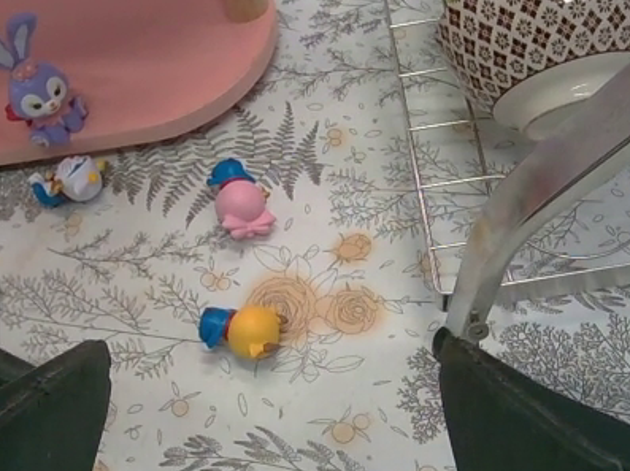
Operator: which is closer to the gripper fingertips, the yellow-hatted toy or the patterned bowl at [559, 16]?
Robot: yellow-hatted toy
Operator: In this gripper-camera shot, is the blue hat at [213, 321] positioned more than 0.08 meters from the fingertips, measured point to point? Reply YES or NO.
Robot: YES.
